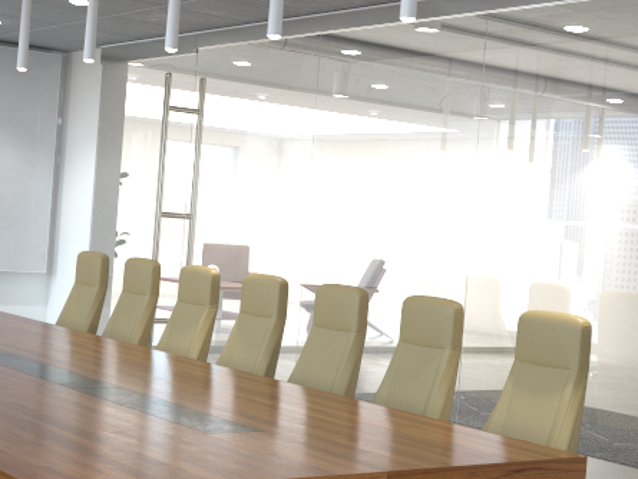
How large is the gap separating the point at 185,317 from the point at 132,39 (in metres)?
5.26

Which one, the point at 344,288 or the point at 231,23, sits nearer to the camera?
the point at 344,288

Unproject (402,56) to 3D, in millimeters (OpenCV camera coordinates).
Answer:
(641, -1406, 9770)

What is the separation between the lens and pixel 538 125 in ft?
28.1

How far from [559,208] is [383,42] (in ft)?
7.70

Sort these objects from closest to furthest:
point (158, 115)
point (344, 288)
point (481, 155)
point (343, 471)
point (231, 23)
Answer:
point (343, 471)
point (344, 288)
point (481, 155)
point (231, 23)
point (158, 115)

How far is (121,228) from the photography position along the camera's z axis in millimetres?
13302

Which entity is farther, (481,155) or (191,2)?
(191,2)

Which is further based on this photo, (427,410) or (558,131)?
(558,131)

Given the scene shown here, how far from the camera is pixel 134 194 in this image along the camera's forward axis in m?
13.1

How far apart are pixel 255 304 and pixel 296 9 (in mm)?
3387

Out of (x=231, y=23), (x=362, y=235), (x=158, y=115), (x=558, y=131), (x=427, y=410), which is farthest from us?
(x=158, y=115)

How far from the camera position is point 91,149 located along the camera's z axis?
46.0 feet

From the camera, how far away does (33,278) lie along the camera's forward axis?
47.9ft

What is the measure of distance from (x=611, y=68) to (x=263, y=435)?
4151 mm

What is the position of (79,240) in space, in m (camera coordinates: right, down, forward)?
(-2.65, 0.01, 14.14)

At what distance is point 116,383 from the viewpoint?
6.22m

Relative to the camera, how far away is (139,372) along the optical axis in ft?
22.1

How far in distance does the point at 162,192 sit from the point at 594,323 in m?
5.44

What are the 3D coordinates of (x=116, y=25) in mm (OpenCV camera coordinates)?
(-1926, -2044, 12189)

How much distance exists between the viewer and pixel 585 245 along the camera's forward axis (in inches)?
322

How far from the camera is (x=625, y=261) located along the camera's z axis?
25.9 ft

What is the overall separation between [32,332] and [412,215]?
294 centimetres
